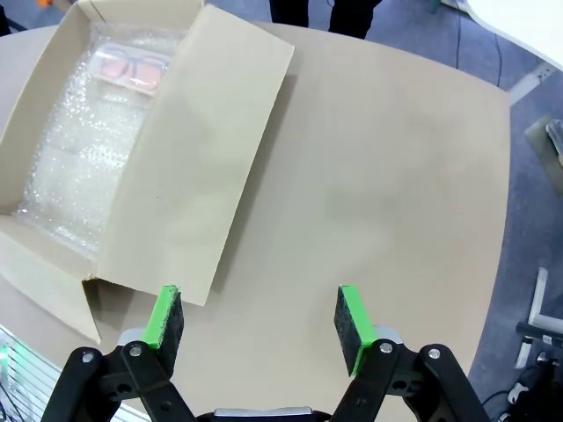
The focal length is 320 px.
The distance between the lens and pixel (x=451, y=258) is 36.4 cm.
The depth of pixel (x=230, y=180) is 34.7 cm.
The range from the camera to pixel (x=240, y=332) is 36.9 cm.
Looking at pixel (x=543, y=297) and pixel (x=438, y=142), the camera sits closer to pixel (x=438, y=142).
The real-world distance between pixel (x=438, y=142) and pixel (x=396, y=364) is approximately 36.9 cm.
The estimated depth of pixel (x=396, y=364) from the camera is 9.1 cm.
Pixel (x=508, y=296) has a depth from the camera of 120.1 cm.
